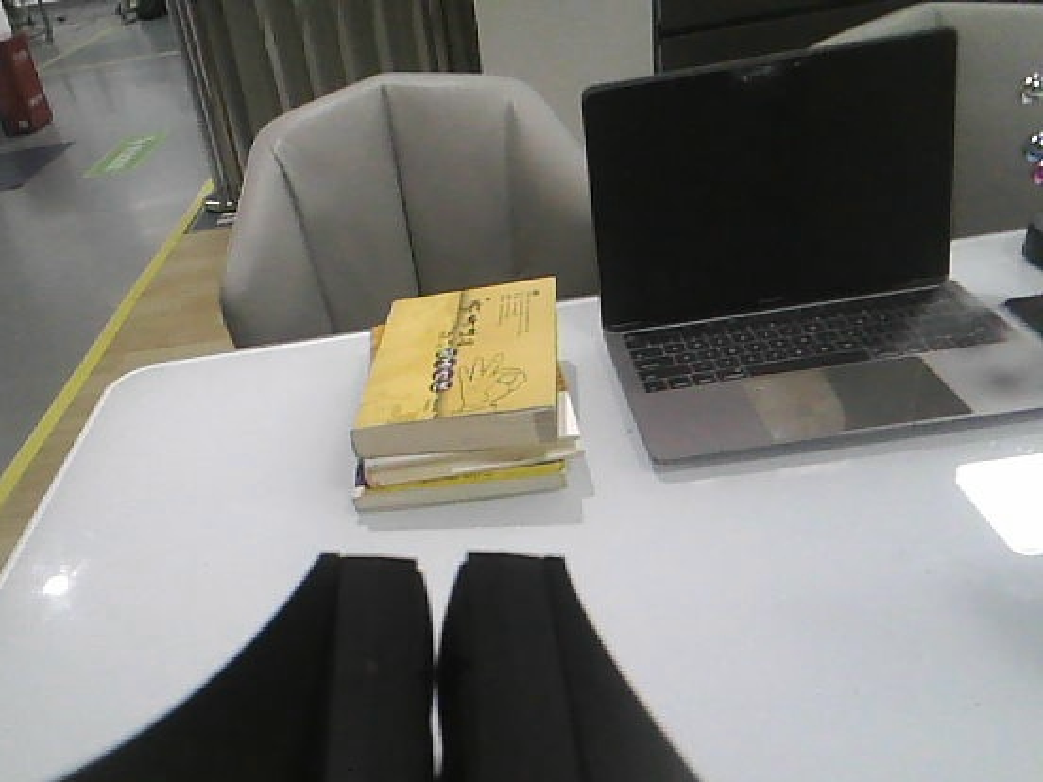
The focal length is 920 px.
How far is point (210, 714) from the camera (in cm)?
7.9
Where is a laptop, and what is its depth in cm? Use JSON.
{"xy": [771, 189], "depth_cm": 78.4}
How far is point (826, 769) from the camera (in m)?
0.44
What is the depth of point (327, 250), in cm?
114.6
